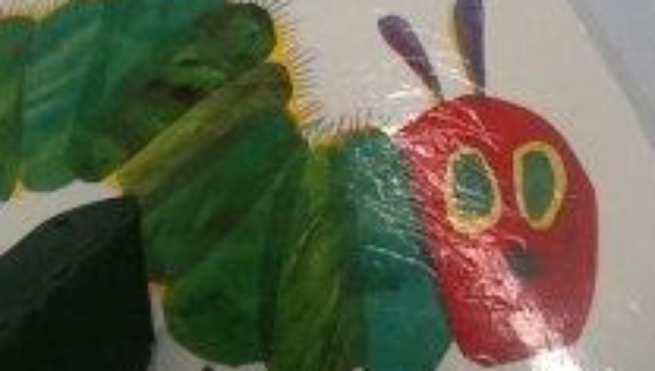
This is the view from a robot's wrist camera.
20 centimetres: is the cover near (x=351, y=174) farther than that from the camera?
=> no
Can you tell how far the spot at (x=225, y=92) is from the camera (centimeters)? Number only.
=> 12.1
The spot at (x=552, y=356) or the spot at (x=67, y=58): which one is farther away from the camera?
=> spot at (x=67, y=58)
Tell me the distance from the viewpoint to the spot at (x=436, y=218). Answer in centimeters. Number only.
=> 9.7
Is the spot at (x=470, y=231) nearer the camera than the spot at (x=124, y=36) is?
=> yes
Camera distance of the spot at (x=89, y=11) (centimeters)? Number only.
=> 14.7
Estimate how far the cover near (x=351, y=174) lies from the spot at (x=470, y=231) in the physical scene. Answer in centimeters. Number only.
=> 2.0
